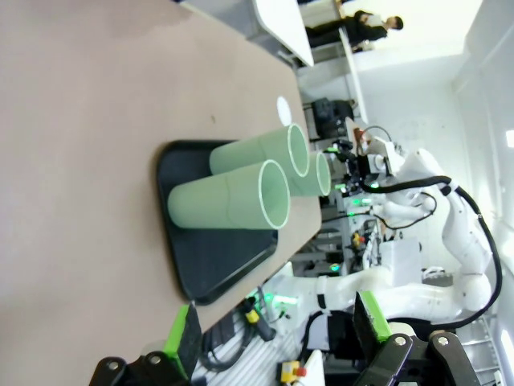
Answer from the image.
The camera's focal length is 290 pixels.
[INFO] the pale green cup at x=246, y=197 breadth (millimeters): 71
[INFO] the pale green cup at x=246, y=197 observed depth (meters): 0.333
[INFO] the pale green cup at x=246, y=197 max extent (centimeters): 17.3
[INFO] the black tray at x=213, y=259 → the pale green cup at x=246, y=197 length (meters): 0.201
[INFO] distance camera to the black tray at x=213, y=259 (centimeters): 49.1
